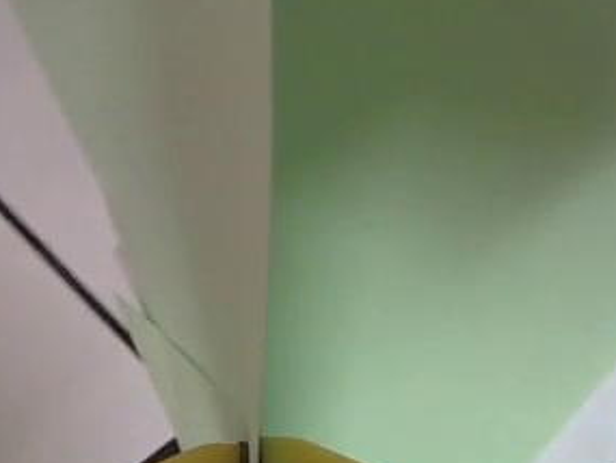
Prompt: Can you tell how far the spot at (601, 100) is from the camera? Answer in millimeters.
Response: 100 millimeters

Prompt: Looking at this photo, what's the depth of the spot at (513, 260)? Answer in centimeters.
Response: 11.6 centimeters

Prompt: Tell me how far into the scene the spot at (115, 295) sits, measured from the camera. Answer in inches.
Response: 6.3 inches

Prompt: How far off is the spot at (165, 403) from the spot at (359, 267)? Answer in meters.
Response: 0.061 meters

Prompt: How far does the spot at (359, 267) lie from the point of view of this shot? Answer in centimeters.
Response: 12.6 centimeters

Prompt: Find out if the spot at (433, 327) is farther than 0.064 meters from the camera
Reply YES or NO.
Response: YES

